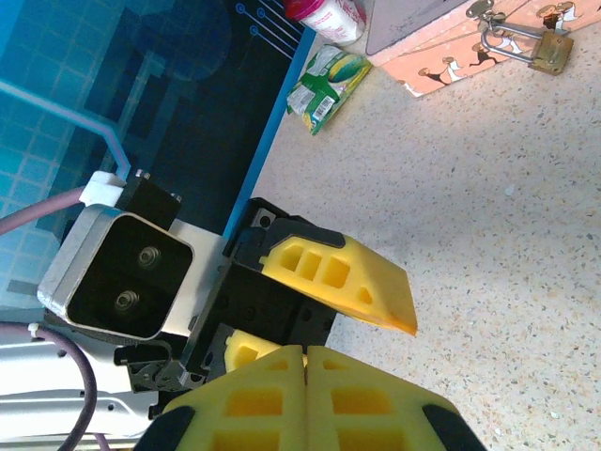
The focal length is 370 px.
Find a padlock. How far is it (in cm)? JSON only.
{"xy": [551, 51], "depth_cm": 30.9}
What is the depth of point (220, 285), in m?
0.165
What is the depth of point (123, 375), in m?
0.267
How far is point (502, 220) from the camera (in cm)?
31.5
